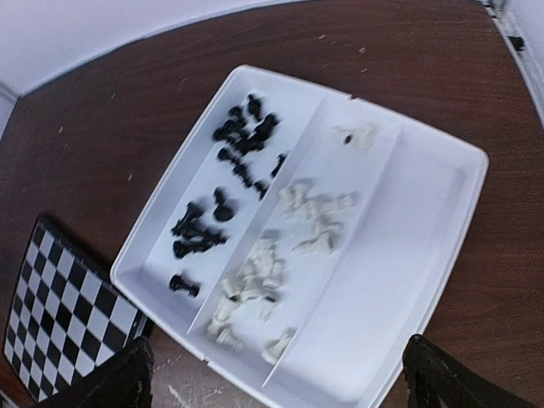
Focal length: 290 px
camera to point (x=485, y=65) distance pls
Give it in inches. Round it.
It's roughly 11 in from the lens.

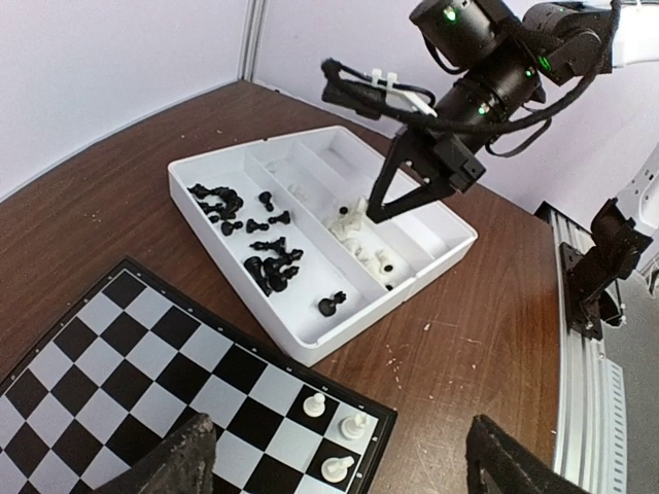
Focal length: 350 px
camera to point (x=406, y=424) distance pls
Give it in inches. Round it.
It's roughly 10 in from the lens.

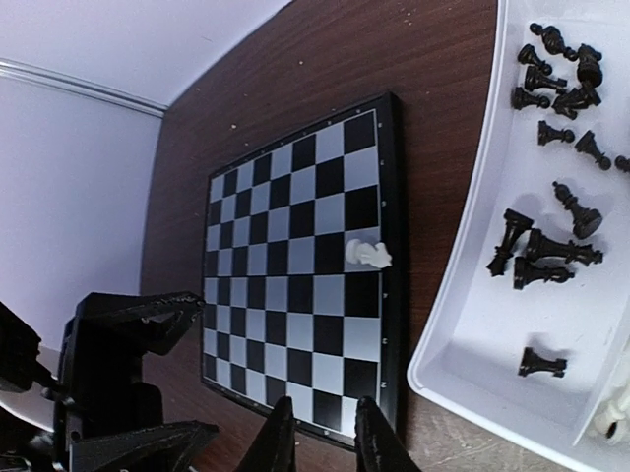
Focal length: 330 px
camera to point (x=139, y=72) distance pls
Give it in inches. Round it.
It's roughly 23 in from the lens.

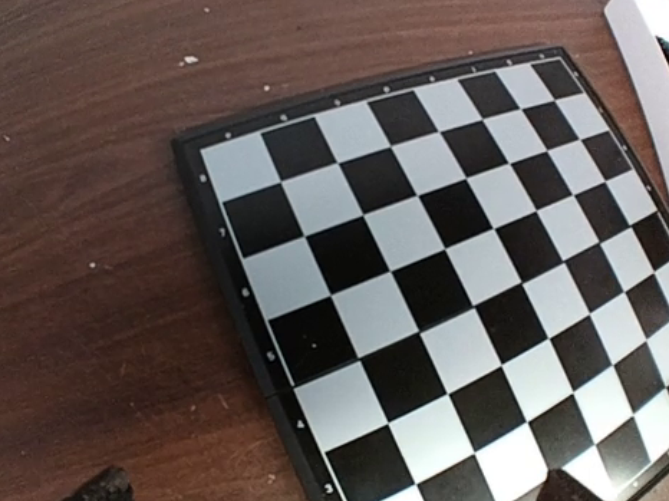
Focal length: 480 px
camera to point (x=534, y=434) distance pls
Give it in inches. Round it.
It's roughly 8 in from the lens.

